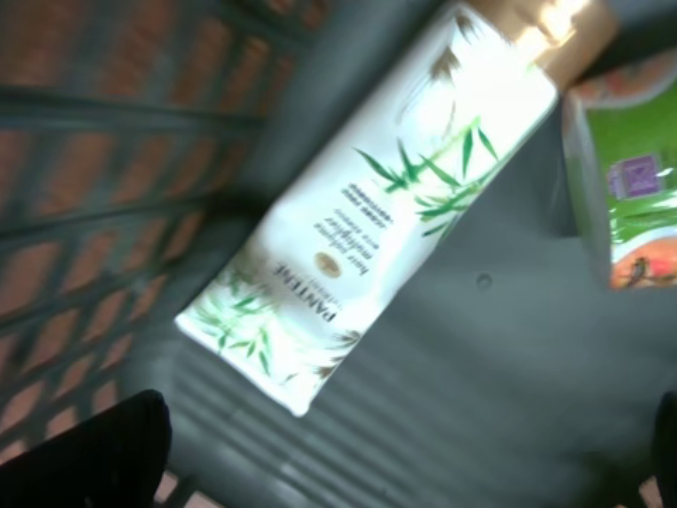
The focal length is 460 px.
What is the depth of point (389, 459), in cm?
24.2
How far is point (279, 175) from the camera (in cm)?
20.1
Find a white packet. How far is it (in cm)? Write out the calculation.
Location: (353, 227)
Endpoints: (316, 159), (430, 251)
Apparent size = sqrt((430 - 316)**2 + (251 - 159)**2) = 146 px
Real size ~ 5.4 cm
Distance = focal length * real size / apparent size = 460 * 5.4 / 146 = 17.0 cm
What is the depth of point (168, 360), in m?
0.236
